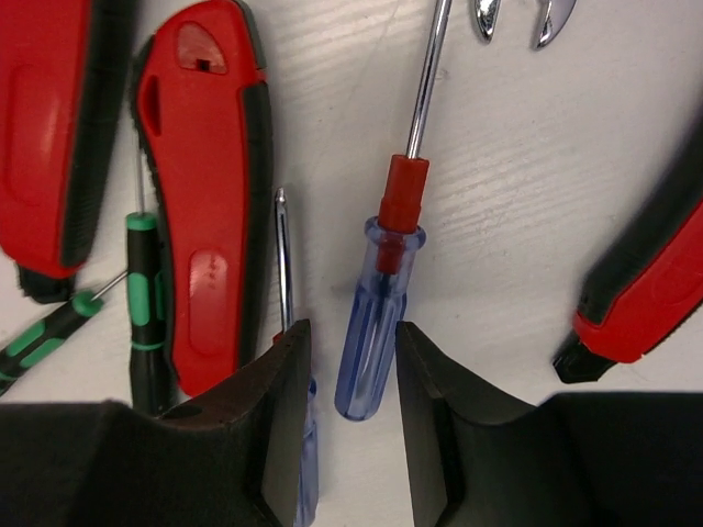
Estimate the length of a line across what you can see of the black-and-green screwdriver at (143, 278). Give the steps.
True span ≈ 1.1 cm
Opposite edges: (127, 280), (161, 277)
Span in the image = √((161 − 127)² + (280 − 277)²) = 34 px
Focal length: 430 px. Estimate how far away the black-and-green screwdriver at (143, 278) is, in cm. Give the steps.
Depth = focal length × true span / span in the image = 430 × 1.1 / 34 = 13.9 cm
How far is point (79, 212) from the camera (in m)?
0.14
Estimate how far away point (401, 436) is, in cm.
19.0
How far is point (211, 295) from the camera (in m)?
0.14
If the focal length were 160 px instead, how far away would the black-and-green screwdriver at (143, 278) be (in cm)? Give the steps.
Depth = focal length × true span / span in the image = 160 × 1.1 / 34 = 5.2 cm
